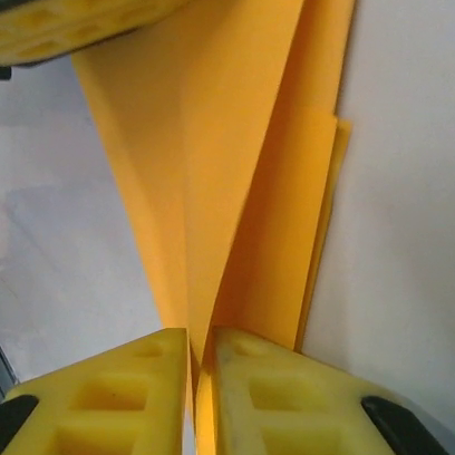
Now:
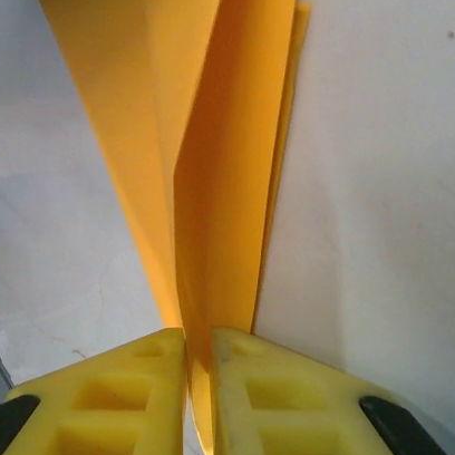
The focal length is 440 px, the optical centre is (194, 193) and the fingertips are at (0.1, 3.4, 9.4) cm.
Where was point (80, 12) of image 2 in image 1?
[112, 76]
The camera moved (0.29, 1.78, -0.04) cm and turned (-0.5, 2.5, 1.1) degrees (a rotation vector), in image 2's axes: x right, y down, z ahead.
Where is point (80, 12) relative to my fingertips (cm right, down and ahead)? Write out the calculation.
Same point in image 1: (112, 76)
Lens distortion: small
Without the rotation = (112, 76) rotated by (0.5, -2.5, -1.1) degrees = (89, 73)
Parallax in y = 73 - 12 = 61 px
Pixels from centre = 73 - 193 = -120 px
Depth = (focal length * move down - pixels from centre * move ahead) / parallax = (440 * 1.78 - (-120) * (-0.04)) / 61 = (783.2 - 4.8) / 61 = 778.4 / 61 = 12.8 cm
Right of the camera = (x - centre x) * depth / focal length = (80 - 194) * 12.8 / 440 = -3.3 cm
Down from the camera = (y - centre y) * depth / focal length = (12 - 193) * 12.8 / 440 = -5.3 cm
From the fingertips = (right, down, depth) - fingertips = (-3.3, -5.3, 12.8) - (0.1, 3.4, 9.4) = (-3.4, -8.7, 3.4) cm
Would the fingertips close on that exact spot? no
